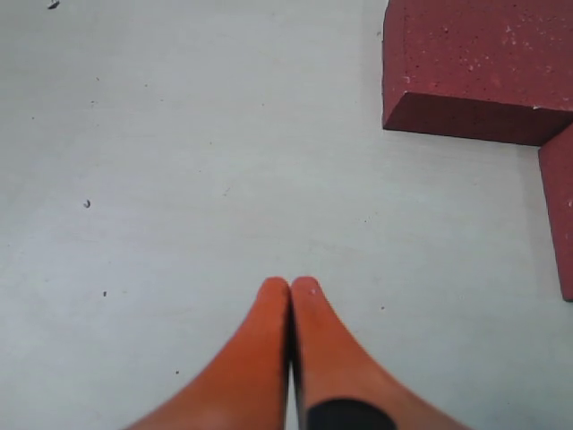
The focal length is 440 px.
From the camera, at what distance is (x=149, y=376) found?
0.264m

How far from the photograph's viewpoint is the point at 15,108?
326mm

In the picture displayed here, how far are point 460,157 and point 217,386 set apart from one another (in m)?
0.319

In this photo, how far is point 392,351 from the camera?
0.929 feet

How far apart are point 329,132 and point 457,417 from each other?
211 millimetres

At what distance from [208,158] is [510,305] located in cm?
23.5

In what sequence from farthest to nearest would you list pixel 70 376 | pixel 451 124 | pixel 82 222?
pixel 451 124
pixel 82 222
pixel 70 376

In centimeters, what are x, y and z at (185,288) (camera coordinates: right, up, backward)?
(-6.4, -6.1, -28.6)

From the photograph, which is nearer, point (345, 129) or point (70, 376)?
point (70, 376)

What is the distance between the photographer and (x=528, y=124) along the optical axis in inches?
12.88

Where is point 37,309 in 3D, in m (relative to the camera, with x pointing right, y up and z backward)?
(-0.152, -0.070, -0.273)

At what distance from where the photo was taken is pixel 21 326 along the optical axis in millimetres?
269

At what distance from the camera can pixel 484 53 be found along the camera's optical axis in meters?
0.324

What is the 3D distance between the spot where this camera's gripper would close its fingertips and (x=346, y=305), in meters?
0.181

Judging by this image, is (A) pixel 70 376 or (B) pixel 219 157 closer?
(A) pixel 70 376

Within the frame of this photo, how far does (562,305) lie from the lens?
0.306 metres

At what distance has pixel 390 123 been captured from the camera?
1.118ft

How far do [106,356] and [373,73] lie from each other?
0.942 feet

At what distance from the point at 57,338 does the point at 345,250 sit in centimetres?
18.9

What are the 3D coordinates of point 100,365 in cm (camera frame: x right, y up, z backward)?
(-10.9, -10.1, -26.4)

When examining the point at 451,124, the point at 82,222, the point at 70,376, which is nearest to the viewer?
the point at 70,376

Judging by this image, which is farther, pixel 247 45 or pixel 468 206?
pixel 247 45

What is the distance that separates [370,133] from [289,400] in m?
0.268

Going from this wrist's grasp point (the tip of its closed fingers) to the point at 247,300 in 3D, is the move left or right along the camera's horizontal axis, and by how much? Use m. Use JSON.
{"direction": "left", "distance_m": 0.026}

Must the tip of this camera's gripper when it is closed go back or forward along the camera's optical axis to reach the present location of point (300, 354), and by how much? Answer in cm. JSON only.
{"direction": "back", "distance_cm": 3.3}

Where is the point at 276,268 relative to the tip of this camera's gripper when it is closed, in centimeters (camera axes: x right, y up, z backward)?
(-0.8, -1.8, -17.7)

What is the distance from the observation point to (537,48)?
13.02 inches
